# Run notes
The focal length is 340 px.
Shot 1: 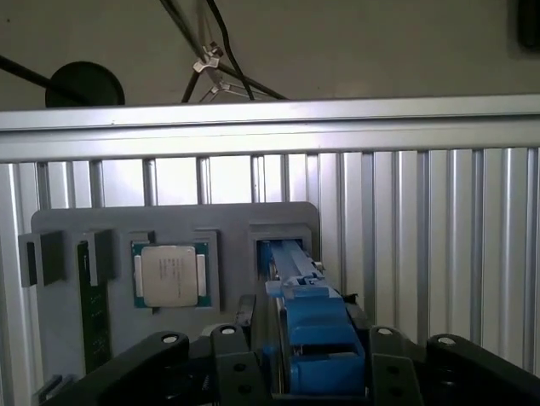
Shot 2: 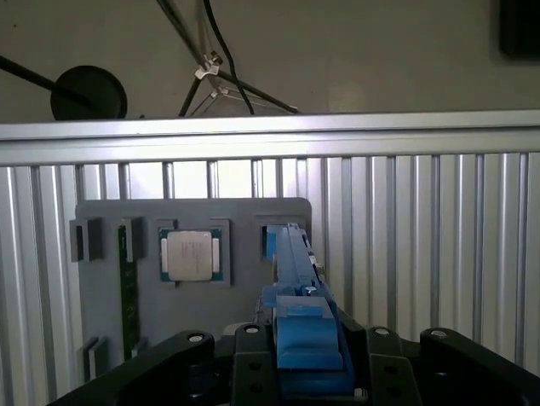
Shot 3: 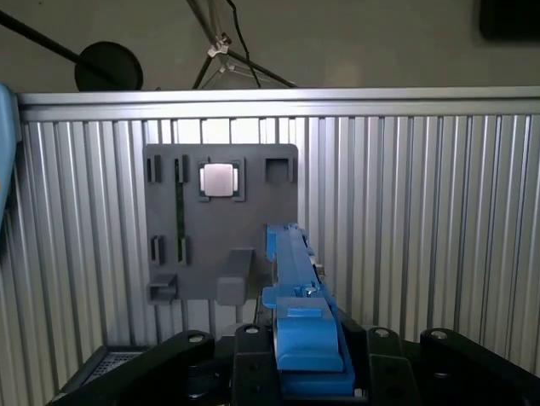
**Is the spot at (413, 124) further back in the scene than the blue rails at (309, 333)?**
yes

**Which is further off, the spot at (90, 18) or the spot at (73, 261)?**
spot at (90, 18)

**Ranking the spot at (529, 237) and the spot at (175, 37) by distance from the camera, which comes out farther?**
spot at (175, 37)

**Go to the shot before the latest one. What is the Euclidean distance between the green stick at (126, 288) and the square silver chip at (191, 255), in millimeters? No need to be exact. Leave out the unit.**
61

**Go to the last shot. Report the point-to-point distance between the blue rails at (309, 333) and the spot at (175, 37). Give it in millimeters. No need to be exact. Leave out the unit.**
1350

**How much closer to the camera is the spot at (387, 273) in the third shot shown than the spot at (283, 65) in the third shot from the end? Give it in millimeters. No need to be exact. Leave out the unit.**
588

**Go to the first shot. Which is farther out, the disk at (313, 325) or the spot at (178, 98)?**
spot at (178, 98)

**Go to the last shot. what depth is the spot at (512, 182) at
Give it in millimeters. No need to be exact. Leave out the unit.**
464

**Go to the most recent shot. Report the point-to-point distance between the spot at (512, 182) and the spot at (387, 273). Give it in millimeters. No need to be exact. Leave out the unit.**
212

